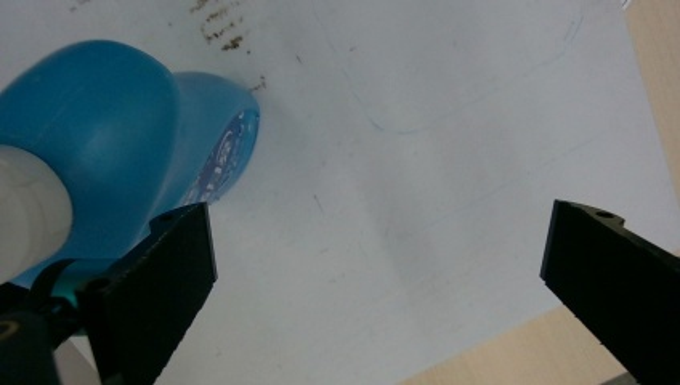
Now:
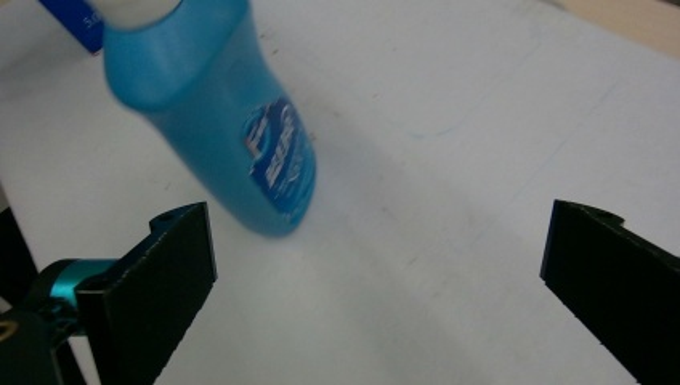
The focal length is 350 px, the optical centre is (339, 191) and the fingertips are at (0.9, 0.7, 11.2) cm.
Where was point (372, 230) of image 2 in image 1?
[298, 213]
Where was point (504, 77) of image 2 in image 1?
[499, 86]
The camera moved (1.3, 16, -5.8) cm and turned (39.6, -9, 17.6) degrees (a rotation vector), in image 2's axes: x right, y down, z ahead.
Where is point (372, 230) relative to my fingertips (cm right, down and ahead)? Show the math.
Same point in image 1: (298, 213)
Lens distortion: small
With the camera's turn undone = (298, 213) rotated by (-39.6, 9, -17.6) degrees = (410, 522)
Parallax in y = 522 − 230 = 292 px
Pixels from centre = 522 − 191 = 331 px
Depth = (focal length × move down − pixels from centre × move ahead) / parallax = (350 × 16 − 331 × (-5.8)) / 292 = (5600 − (-1919.8)) / 292 = 7519.8 / 292 = 25.8 cm
Right of the camera = (x − centre x) × depth / focal length = (372 − 339) × 25.8 / 350 = 2.4 cm
Down from the camera = (y − centre y) × depth / focal length = (230 − 191) × 25.8 / 350 = 2.9 cm
From the fingertips = (right, down, depth) − fingertips = (2.4, 2.9, 25.8) − (0.9, 0.7, 11.2) = (1.5, 2.2, 14.6) cm
Is that point where the fingertips would close? no
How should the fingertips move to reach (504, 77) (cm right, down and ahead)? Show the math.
Same point in image 1: (499, 86)
Lens distortion: small
With the camera's turn undone = (499, 86) rotated by (-39.6, 9, -17.6) degrees = (566, 278)
Parallax in y = 278 − 77 = 201 px
Pixels from centre = 278 − 191 = 87 px
Depth = (focal length × move down − pixels from centre × move ahead) / parallax = (350 × 16 − 87 × (-5.8)) / 201 = (5600 − (-504.6)) / 201 = 6104.6 / 201 = 30.4 cm
Right of the camera ≈ 14.4 cm
Down from the camera ≈ -10.0 cm
From the fingertips = (right, down, depth) − fingertips = (14.4, -10.0, 30.4) − (0.9, 0.7, 11.2) = (13.5, -10.7, 19.2) cm
Is that point where the fingertips would close? no
